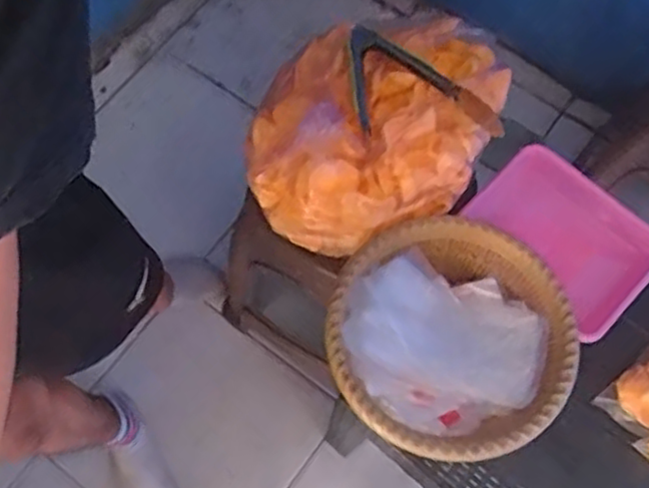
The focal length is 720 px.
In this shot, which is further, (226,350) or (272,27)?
(272,27)

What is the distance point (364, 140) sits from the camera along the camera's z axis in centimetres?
80.1

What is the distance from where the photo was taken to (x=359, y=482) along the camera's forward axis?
127.0 centimetres

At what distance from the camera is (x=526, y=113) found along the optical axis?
1628 millimetres

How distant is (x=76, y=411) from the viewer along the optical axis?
3.218 feet

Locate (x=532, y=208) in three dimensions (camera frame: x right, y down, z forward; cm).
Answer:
(28.9, -4.8, 101.3)

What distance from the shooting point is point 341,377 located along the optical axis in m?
0.775

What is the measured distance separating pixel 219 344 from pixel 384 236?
1.982ft

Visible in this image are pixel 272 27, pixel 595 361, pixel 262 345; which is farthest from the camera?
pixel 272 27

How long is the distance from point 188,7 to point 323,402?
3.456 feet

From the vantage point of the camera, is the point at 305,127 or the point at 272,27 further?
the point at 272,27

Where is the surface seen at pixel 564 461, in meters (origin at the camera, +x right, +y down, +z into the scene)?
(0.283, 0.257, 0.850)

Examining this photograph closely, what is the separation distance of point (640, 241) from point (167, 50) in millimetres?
1286

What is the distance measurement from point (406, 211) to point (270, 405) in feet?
2.078

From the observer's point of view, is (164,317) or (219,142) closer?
(164,317)

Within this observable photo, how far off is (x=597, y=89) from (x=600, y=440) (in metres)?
0.876

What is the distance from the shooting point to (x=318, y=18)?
5.658 feet

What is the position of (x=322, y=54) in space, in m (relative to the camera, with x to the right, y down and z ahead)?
(-0.002, -0.230, 0.882)

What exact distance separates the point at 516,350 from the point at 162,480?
713mm

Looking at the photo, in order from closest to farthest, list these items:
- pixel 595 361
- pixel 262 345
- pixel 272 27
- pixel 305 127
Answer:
pixel 305 127, pixel 595 361, pixel 262 345, pixel 272 27

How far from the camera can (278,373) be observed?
1.355 m

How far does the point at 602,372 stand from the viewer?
94.7 centimetres

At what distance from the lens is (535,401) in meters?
0.774
